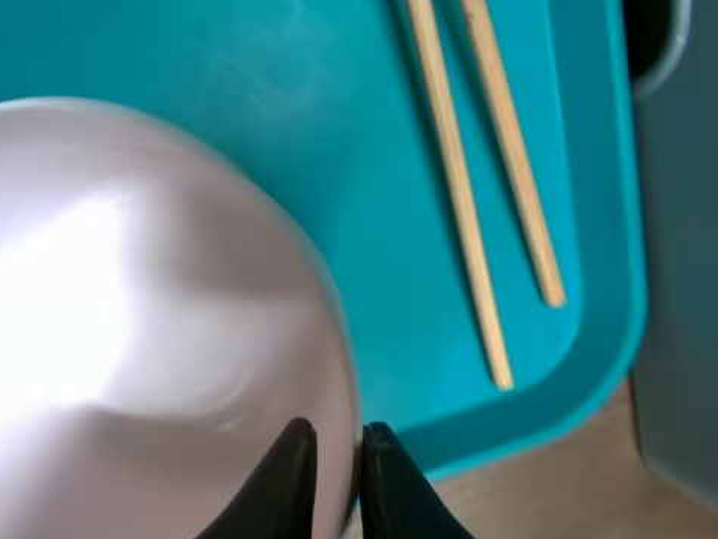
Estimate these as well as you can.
* **the surface at (158,33) depth from viewpoint:** 140 millimetres.
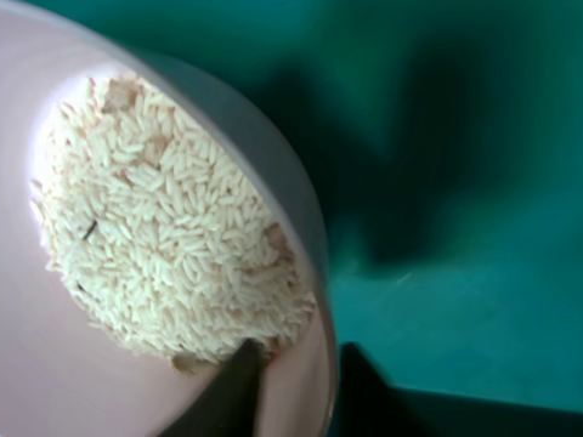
* **the surface at (208,335) depth from viewpoint:** 114 millimetres.
